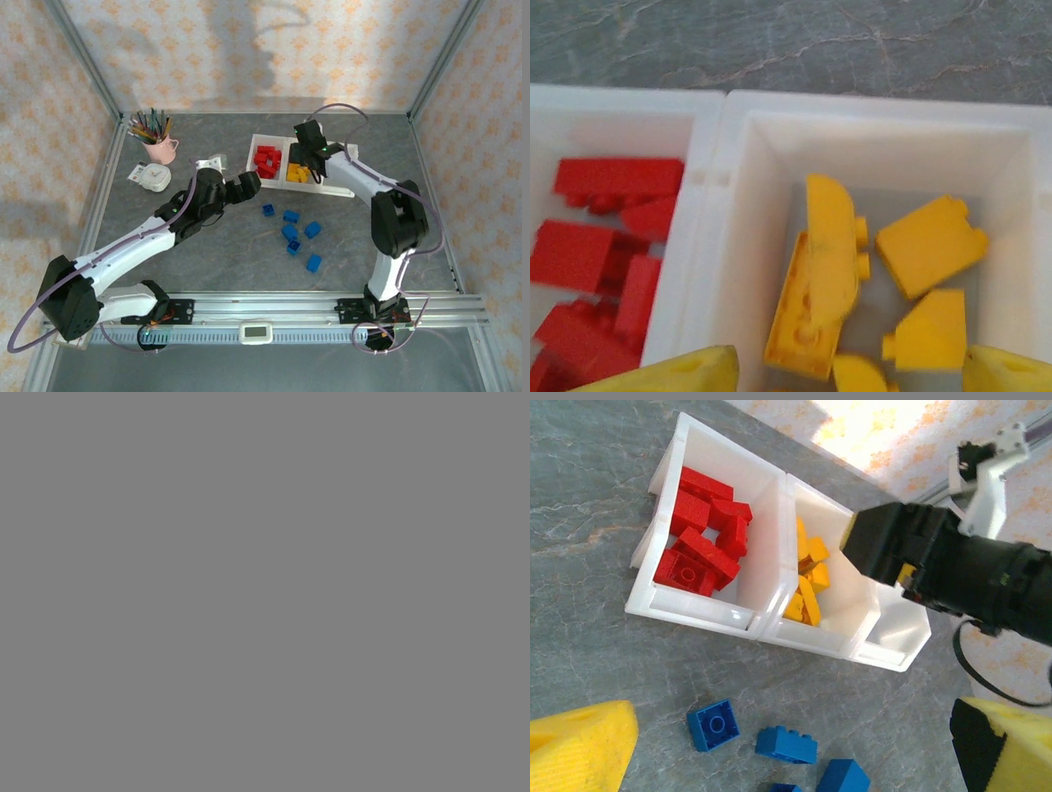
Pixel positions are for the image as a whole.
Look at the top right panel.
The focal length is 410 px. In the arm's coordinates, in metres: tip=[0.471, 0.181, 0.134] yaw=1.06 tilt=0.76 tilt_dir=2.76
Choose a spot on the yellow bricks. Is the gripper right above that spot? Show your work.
Yellow bricks: pixel (834, 267)
Going straight down, the gripper lands at: (877, 350)
Offset right in the picture ≈ -0.015 m
Offset up in the picture ≈ 0.033 m
Picture right, in the arm's axes = (cos(yaw), sin(yaw)) = (cos(1.06), sin(1.06)) = (0.489, 0.872)
Picture up, in the arm's axes = (-sin(yaw), cos(yaw)) = (-0.872, 0.489)
Move = offset right · picture right + offset up · picture up = -0.015 · (0.489, 0.872) + 0.033 · (-0.872, 0.489) = (-0.036, 0.003) m
New position = tip + move = (0.471, 0.181) + (-0.036, 0.003) = (0.435, 0.184) m
Distance to move = √((-0.036)² + 0.003²) = 0.036 m
Lined up (within 0.02 m)? 0.036 ≥ 0.02, so no
